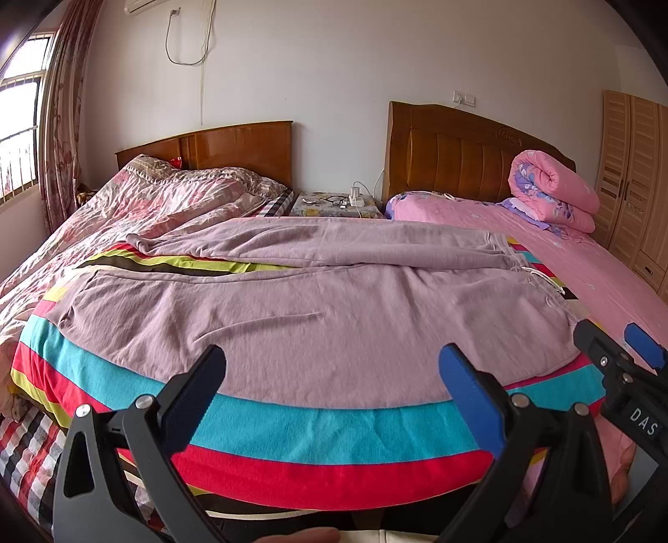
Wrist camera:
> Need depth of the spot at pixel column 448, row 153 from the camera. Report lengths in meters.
The spot at pixel column 448, row 153 sits 1.40 metres from the camera.
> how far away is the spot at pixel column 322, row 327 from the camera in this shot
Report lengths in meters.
The spot at pixel column 322, row 327 lies at roughly 0.32 metres from the camera.
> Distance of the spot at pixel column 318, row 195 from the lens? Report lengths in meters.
Looking through the camera, the spot at pixel column 318, row 195 is about 1.62 metres away.
